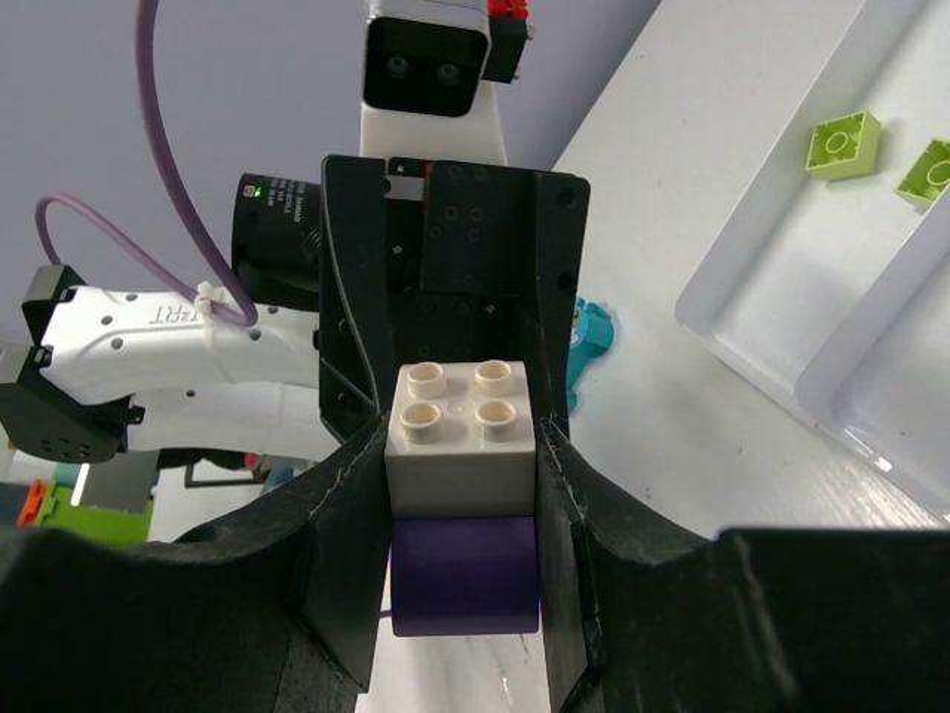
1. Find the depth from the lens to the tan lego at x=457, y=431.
Around 5.0 inches.
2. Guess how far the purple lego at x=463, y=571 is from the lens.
Around 4.8 inches.
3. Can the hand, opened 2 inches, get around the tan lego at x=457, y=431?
Yes.
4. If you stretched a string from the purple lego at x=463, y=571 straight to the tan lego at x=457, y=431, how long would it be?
Around 1.2 inches.
